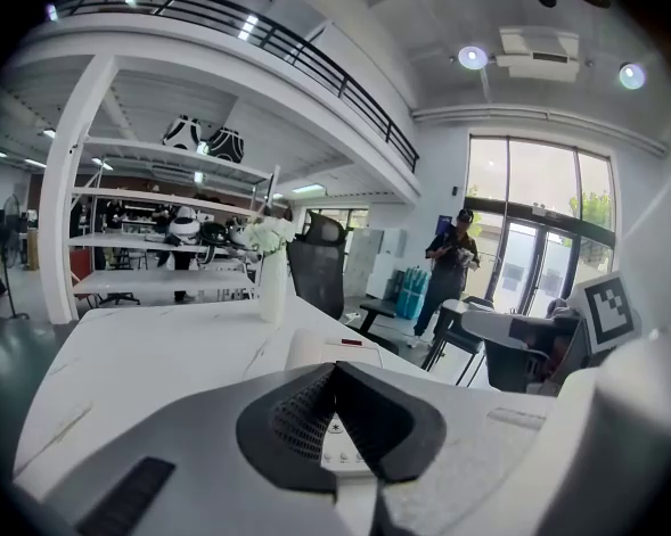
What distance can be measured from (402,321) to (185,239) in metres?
3.071

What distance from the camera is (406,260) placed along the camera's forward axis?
382.7 cm

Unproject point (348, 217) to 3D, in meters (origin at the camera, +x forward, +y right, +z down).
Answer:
(5.330, 0.393, -1.586)

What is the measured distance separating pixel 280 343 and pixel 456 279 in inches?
78.47

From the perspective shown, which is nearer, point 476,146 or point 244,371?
point 244,371

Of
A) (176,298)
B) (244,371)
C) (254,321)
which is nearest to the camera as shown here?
(244,371)

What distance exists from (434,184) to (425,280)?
92.56 inches

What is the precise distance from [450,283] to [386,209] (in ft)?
9.795

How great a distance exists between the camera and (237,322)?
399 millimetres

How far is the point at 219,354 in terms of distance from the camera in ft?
0.901

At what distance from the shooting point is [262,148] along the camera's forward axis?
279.9cm

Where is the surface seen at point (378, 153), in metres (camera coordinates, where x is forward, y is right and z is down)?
(2.448, 0.690, -1.851)

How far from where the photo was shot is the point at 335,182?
164.76 inches

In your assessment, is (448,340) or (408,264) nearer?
(448,340)

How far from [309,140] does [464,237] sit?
2705 mm

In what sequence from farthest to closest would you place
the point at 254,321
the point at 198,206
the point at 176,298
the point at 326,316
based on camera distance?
the point at 176,298, the point at 198,206, the point at 326,316, the point at 254,321

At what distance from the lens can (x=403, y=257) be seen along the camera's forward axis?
12.700 feet

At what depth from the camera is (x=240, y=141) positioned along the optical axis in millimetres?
1401

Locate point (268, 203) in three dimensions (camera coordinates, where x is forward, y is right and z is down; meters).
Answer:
(1.657, -0.689, -0.673)

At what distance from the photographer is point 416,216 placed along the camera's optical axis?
369.4 cm

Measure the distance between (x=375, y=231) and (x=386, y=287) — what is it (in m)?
1.358

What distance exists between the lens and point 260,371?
0.265m

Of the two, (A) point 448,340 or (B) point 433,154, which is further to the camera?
(B) point 433,154
